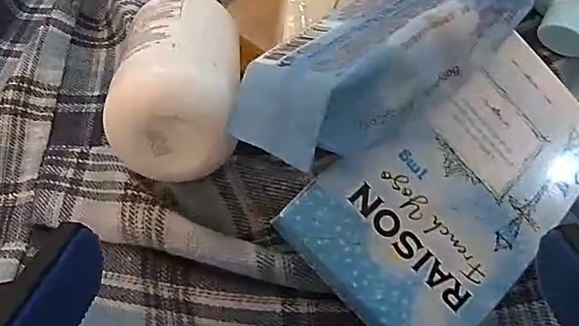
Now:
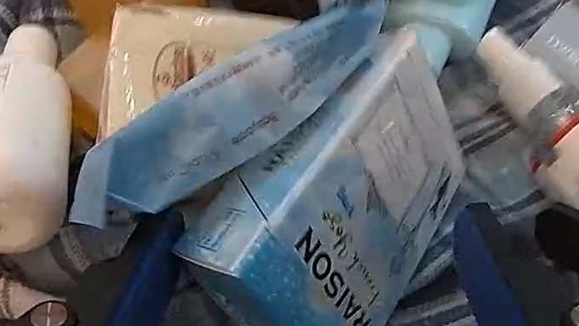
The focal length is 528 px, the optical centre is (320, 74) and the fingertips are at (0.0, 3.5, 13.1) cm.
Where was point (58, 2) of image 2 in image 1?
out of view
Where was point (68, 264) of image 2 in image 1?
[231, 197]
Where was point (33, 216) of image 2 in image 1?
[207, 142]
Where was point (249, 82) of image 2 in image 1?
[442, 37]
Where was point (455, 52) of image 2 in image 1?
out of view
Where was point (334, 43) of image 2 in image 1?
[504, 1]
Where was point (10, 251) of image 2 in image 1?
[171, 179]
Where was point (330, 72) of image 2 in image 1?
[496, 28]
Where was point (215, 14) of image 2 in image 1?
out of view
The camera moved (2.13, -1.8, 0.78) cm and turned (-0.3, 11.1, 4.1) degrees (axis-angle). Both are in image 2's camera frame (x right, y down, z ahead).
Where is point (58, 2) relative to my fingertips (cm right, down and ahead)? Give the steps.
In image 1: out of view, so can't triangulate
Estimated depth ≈ 20.7 cm
Right of the camera ≈ -11.3 cm
Down from the camera ≈ -3.1 cm
From the fingertips = (right, down, depth) − fingertips = (-11.3, -3.1, 20.7) − (0.0, 3.5, 13.1) = (-11.3, -6.6, 7.6) cm
Between the fingers? no
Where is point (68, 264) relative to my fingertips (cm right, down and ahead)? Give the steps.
In image 1: (231, 197)
Lens distortion: too large to triangulate
Estimated depth ≈ 13.6 cm
Right of the camera ≈ -7.5 cm
Down from the camera ≈ 5.6 cm
From the fingertips = (right, down, depth) − fingertips = (-7.5, 5.6, 13.6) − (0.0, 3.5, 13.1) = (-7.5, 2.1, 0.5) cm
Between the fingers? no
